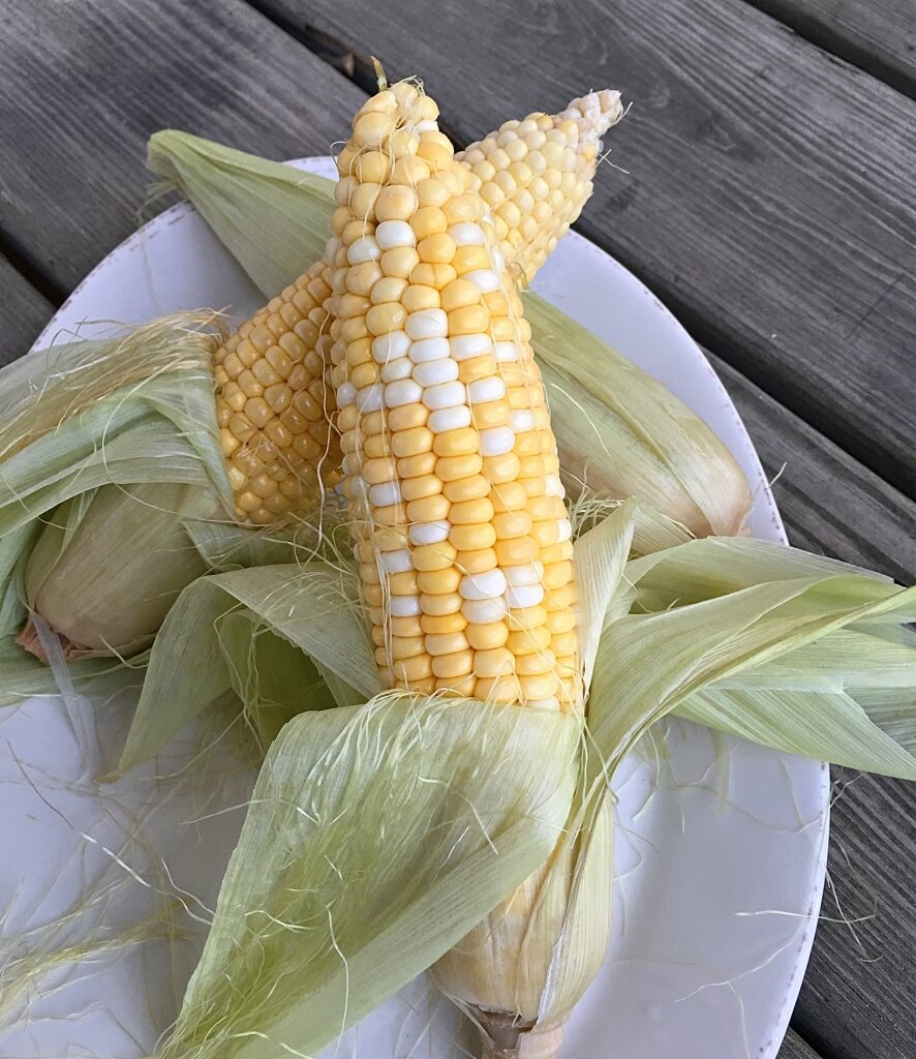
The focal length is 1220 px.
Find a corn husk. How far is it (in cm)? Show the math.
Position in the image: (569, 355)
Endpoints: (154, 139), (746, 503)
Size in pixels = sqrt((746 - 154)^2 + (503 - 139)^2) = 695 px
True size ≈ 17.7 cm
Depth = focal length * true size / size in pixels = 1220 * 17.7 / 695 = 31.1 cm
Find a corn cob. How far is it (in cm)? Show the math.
Position in the image: (445, 426)
Endpoints: (386, 91), (499, 701)
Size in pixels = sqrt((499 - 386)^2 + (701 - 91)^2) = 620 px
True size ≈ 12.6 cm
Depth = focal length * true size / size in pixels = 1220 * 12.6 / 620 = 24.8 cm
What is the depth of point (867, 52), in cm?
39.2
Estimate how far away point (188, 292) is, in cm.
33.2
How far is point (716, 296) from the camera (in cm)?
37.5
